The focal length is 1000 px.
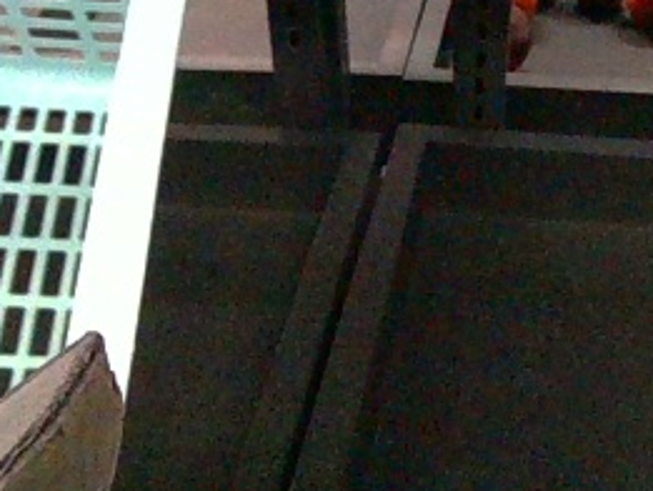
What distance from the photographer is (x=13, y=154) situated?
0.501m

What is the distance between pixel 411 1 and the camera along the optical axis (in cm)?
106.2

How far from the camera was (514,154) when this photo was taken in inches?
31.65

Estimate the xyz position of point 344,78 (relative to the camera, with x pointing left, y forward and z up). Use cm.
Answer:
(-1.6, 85.6, 14.4)

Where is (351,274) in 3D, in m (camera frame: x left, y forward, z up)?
(-0.020, 0.751, -0.020)

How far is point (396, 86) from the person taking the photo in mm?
905

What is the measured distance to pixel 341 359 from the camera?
0.654m

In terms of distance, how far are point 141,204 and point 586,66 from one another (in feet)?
2.759

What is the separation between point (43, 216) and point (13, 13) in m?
0.093

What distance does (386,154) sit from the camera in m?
0.877

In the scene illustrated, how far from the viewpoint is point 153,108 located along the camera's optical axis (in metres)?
0.286

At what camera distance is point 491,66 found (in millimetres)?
804

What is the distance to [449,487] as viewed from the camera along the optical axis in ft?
2.029

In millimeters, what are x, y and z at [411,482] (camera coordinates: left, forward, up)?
(-53, 625, -143)

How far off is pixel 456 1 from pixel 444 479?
1.214ft
